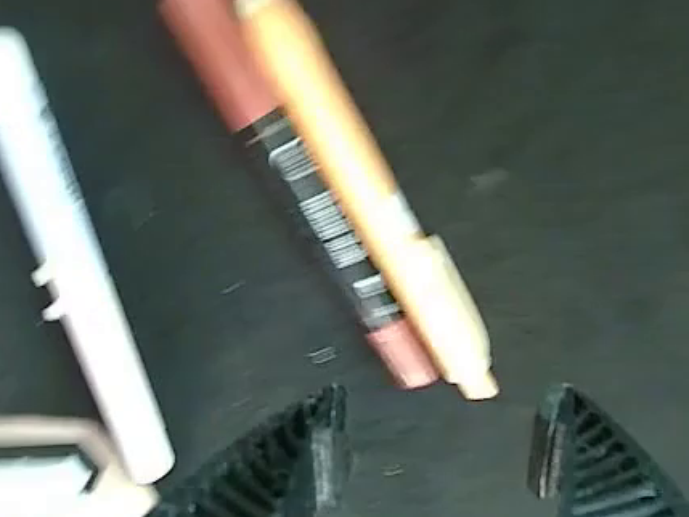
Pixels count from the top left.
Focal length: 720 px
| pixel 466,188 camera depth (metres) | 0.23 |
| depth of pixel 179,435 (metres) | 0.25 |
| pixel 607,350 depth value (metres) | 0.25 |
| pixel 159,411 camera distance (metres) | 0.25 |
